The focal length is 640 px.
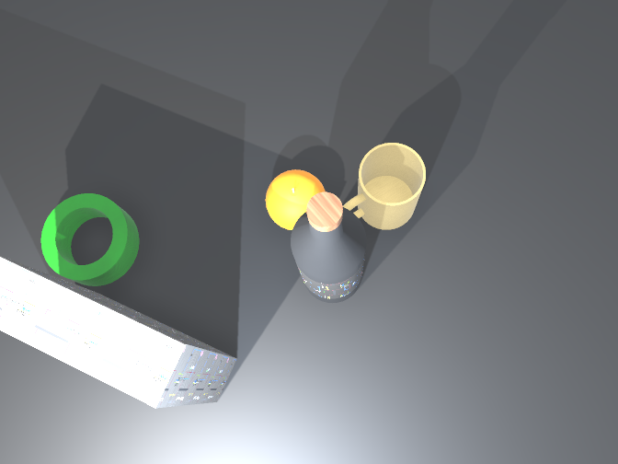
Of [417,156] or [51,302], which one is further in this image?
[417,156]

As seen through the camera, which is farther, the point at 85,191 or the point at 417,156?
the point at 85,191

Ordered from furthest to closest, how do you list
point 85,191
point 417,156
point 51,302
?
point 85,191 → point 417,156 → point 51,302

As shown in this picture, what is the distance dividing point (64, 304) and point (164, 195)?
1.056 feet

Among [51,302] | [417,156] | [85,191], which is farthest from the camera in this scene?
[85,191]

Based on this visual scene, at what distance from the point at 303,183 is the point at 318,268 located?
0.19m

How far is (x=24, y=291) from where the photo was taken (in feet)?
1.84

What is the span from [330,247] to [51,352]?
265 mm

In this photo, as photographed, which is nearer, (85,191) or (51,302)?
(51,302)

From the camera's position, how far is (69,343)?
0.55 metres

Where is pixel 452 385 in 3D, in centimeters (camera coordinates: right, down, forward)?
(17.2, 18.5, 77.7)

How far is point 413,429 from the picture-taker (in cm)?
76.7

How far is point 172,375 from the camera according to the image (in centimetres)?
53.9

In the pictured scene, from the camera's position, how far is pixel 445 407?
2.530 feet

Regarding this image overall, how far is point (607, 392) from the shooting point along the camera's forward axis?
766 millimetres

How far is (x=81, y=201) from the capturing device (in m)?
0.81

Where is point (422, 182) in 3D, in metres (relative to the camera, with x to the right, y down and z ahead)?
(0.128, -0.055, 0.723)

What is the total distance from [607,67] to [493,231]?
0.900ft

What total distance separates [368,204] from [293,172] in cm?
10.4

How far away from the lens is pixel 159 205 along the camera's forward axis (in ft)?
2.80

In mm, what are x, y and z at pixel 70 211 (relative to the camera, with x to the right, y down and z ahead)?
(-308, -27, 807)

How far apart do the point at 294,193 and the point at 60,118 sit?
0.38m

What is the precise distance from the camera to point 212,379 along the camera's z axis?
2.322 ft
